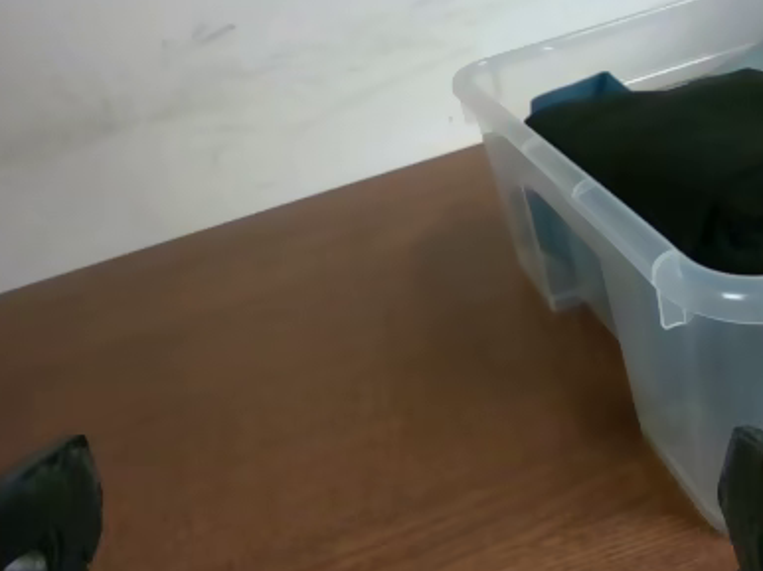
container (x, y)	730,285
